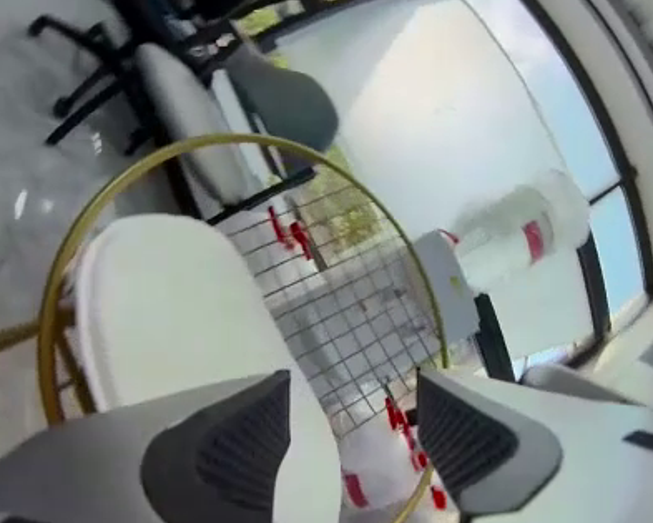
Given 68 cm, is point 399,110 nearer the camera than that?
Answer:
No
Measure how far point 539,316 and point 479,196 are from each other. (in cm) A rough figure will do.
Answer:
Approx. 80 cm
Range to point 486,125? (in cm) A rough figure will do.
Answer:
Approx. 109 cm
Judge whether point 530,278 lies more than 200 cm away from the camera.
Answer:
No
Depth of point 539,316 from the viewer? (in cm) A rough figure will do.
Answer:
Approx. 115 cm
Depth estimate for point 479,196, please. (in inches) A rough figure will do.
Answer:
Approx. 45 in
